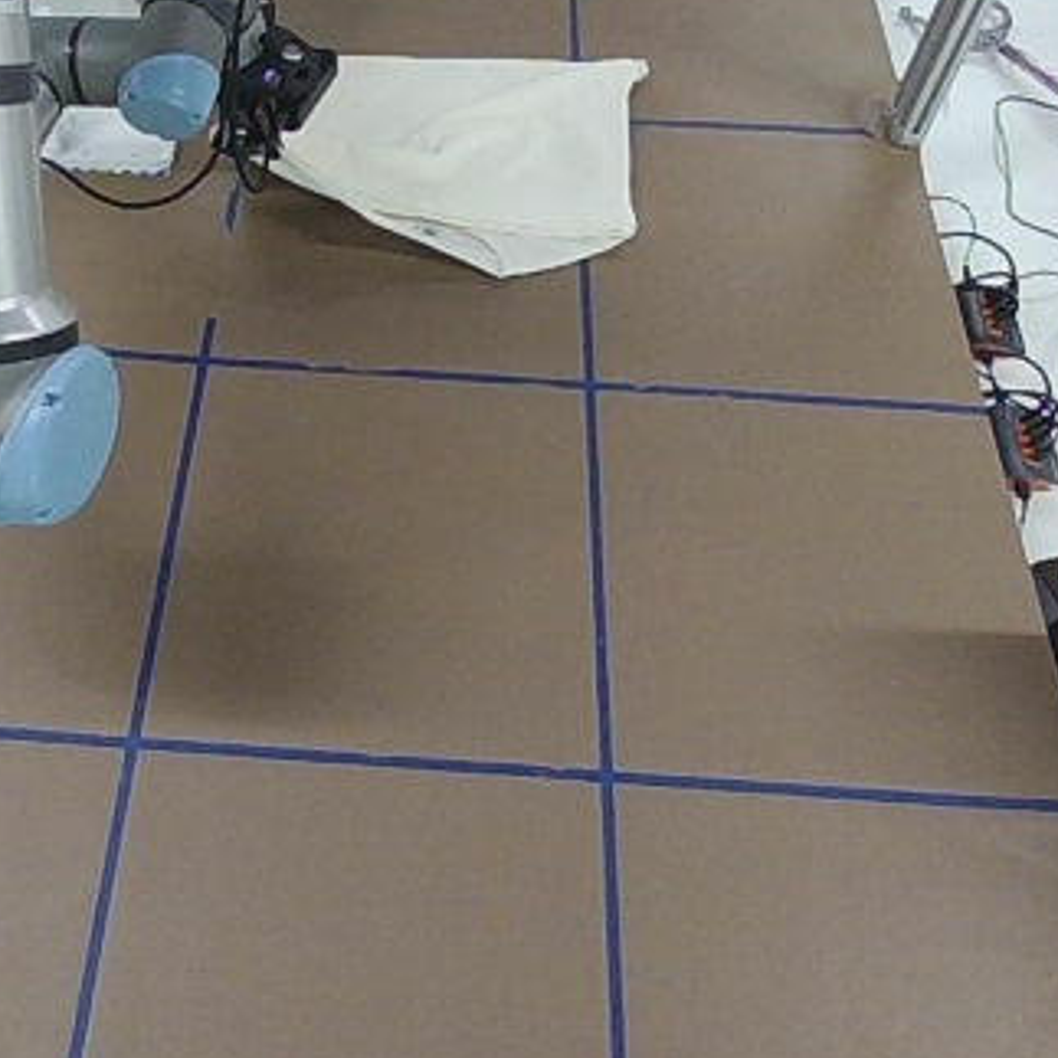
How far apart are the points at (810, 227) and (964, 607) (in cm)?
47.2
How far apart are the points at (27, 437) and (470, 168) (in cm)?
82.3
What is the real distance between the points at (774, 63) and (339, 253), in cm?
63.1
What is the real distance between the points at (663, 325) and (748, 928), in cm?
60.0
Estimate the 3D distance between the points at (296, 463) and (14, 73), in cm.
56.5
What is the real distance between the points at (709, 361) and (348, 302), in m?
0.383
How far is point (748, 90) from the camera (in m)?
1.505
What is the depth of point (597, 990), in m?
0.914
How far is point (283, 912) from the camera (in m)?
0.949
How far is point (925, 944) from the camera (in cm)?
93.2
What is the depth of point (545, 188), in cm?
139.1
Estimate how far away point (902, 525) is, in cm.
114.7
